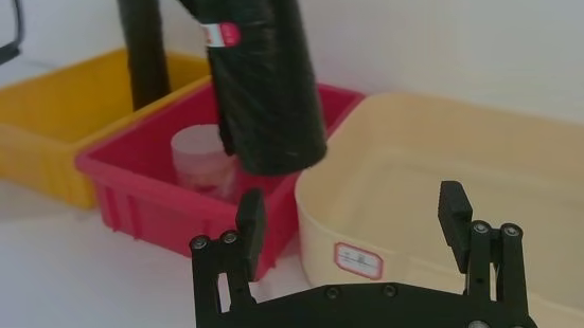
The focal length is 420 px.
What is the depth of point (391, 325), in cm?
10.5
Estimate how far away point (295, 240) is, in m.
0.35
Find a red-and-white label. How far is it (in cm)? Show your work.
Position in the image: (353, 259)
Opposite edges: (335, 253), (383, 270)
Span in the image = sqrt((383 - 335)^2 + (270 - 253)^2) = 51 px
True span ≈ 3.2 cm
Distance = focal length * true span / span in the image = 420 * 3.2 / 51 = 26.4 cm
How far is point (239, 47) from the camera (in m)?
0.18
